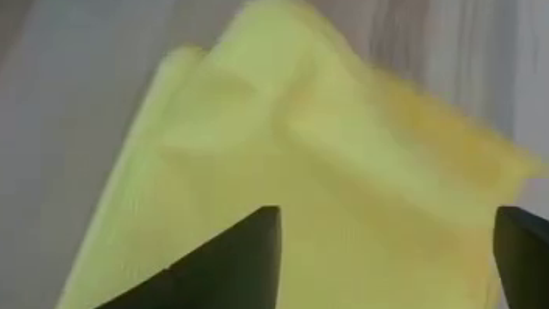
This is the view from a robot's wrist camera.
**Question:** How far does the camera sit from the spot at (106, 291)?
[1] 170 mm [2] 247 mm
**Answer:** 1

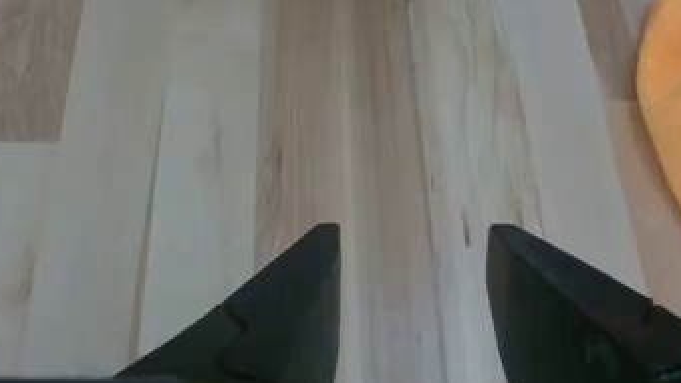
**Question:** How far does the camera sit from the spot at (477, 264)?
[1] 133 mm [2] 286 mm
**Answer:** 2

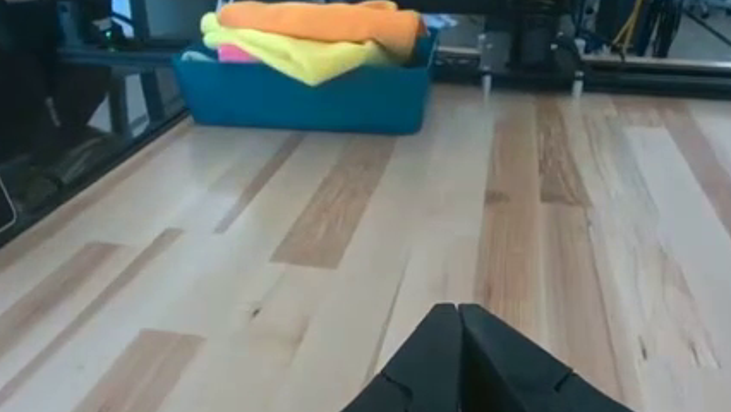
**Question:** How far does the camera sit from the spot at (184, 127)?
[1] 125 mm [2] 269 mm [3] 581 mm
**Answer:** 3

